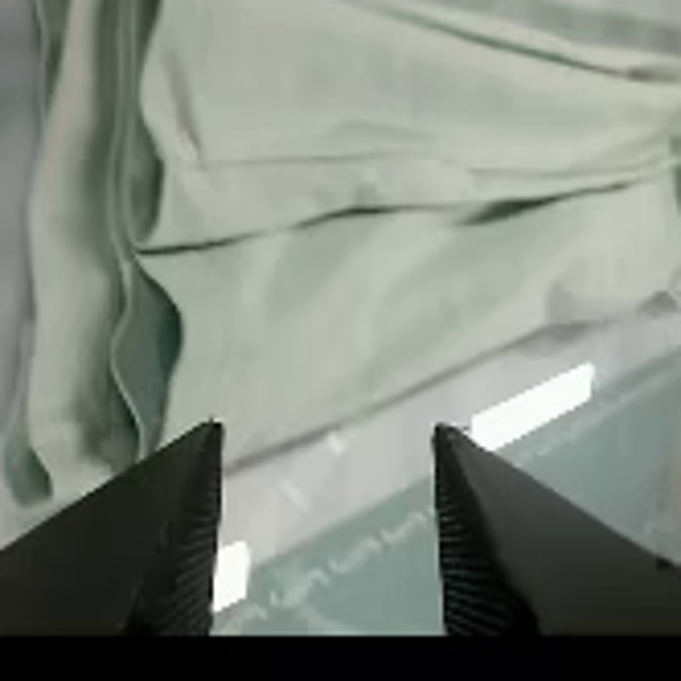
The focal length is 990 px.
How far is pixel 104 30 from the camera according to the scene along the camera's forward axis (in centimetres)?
23.2

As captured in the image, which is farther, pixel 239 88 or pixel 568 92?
pixel 568 92

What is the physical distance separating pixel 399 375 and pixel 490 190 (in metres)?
0.089

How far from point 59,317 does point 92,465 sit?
0.040m

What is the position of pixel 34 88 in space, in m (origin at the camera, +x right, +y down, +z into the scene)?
(-0.069, -0.057, 0.220)

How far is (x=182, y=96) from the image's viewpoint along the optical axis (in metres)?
0.253

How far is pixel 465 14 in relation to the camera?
1.189 ft

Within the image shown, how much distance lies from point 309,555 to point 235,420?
6.7 centimetres

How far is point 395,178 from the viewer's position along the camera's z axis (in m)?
0.335

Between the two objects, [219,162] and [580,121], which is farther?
[580,121]

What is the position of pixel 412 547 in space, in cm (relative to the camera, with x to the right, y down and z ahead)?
(2.8, 8.1, 38.8)

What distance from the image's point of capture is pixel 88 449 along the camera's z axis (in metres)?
0.247

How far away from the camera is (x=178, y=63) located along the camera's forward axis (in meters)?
0.251

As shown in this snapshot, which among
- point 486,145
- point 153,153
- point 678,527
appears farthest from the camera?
point 678,527

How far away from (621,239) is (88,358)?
0.357 meters

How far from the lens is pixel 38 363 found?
0.754 feet

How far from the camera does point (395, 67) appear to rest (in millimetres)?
326

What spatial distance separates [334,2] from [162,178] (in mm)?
89

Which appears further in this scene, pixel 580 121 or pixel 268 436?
pixel 580 121

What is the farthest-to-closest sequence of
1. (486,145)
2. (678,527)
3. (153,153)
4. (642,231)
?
(678,527) > (642,231) > (486,145) > (153,153)

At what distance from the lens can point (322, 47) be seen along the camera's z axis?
294 mm

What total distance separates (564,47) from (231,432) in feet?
0.835

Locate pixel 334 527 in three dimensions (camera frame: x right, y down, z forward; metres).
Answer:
(-0.002, 0.064, 0.340)
